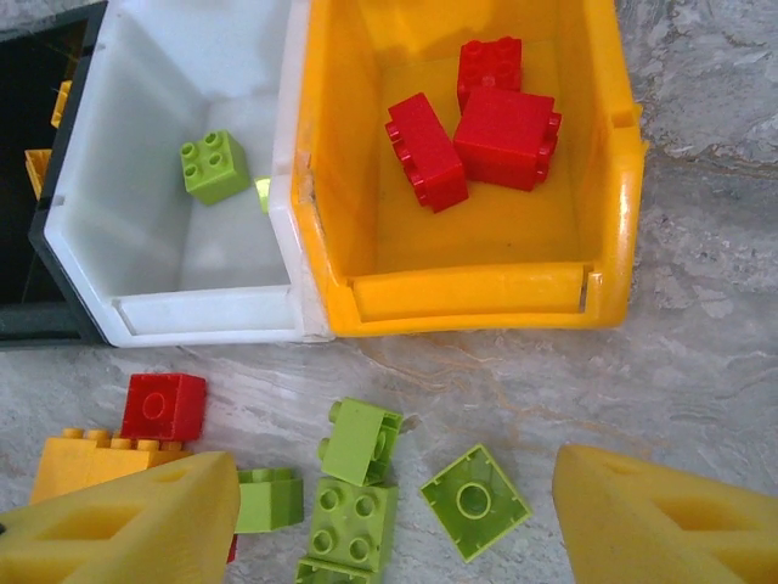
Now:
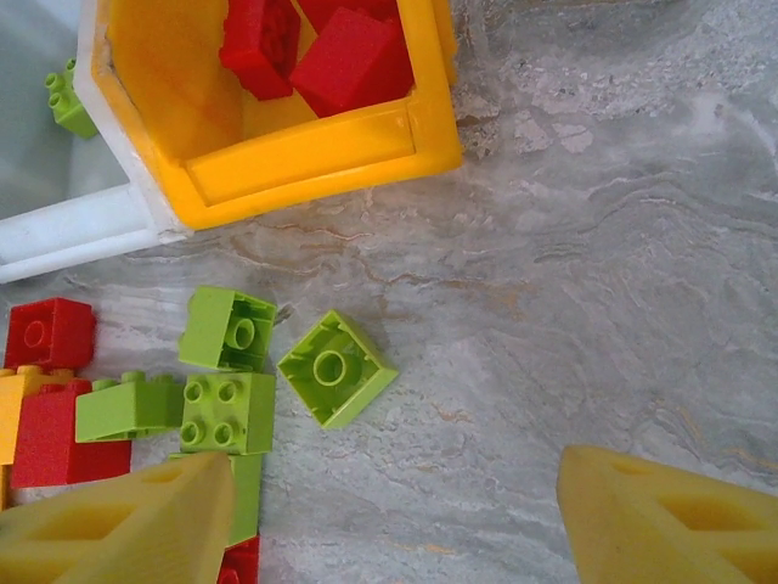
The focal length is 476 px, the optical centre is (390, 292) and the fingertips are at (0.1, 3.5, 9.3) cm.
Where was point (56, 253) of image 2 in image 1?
[191, 334]
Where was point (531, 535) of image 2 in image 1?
out of view
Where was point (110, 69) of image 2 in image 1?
[311, 199]
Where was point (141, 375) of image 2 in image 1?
[271, 472]
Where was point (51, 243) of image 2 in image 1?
[189, 324]
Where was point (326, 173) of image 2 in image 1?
[490, 312]
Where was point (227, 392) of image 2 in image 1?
[364, 507]
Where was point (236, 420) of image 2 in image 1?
[369, 535]
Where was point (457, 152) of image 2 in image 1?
[623, 317]
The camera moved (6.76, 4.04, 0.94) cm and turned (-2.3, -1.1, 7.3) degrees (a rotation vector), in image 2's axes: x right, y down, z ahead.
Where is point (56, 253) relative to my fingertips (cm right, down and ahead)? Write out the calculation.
In image 1: (191, 334)
Lens distortion: small
With the camera's turn undone = (191, 334) rotated by (2.3, 1.1, -7.3) degrees = (208, 339)
Parallax in x = 208 - 56 = 152 px
Pixels from centre = 208 - 390 = -182 px
Depth = (focal length * move right - pixels from centre * move ahead) / parallax = (476 * 6.76 - (-182) * 0.94) / 152 = (3217.76 - (-171.08)) / 152 = 3388.84 / 152 = 22.3 cm
Right of the camera: about -15.9 cm
Down from the camera: about -1.8 cm
Offset = (right, down, depth) - fingertips = (-15.9, -1.8, 22.3) - (0.1, 3.5, 9.3) = (-16.0, -5.3, 13.0) cm
Between the fingers? no
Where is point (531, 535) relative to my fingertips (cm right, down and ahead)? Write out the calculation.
In image 1: out of view, so can't triangulate
Depth: about 16.1 cm
Right of the camera = (x - centre x) * depth / focal length = (531 - 390) * 16.1 / 476 = 4.8 cm
Down from the camera = (y - centre y) * depth / focal length = (535 - 292) * 16.1 / 476 = 8.2 cm
Offset = (right, down, depth) - fingertips = (4.8, 8.2, 16.1) - (0.1, 3.5, 9.3) = (4.7, 4.7, 6.8) cm
Between the fingers? no
